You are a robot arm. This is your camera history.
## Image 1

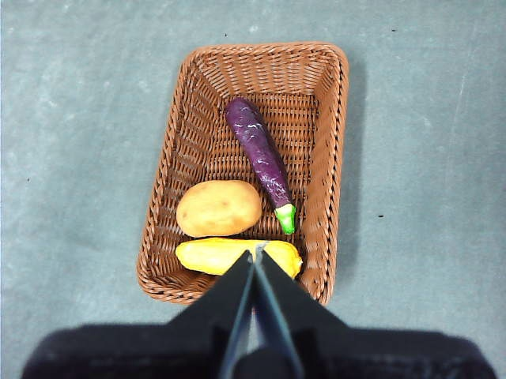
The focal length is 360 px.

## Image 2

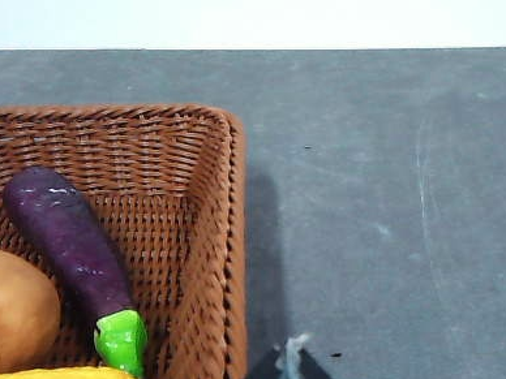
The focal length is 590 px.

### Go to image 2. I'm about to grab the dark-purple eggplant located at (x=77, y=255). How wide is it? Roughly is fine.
Approx. 3 centimetres.

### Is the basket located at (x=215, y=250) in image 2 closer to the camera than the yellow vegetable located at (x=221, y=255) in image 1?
Yes.

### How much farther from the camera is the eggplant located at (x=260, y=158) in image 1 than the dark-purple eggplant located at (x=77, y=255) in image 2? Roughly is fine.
10 centimetres.

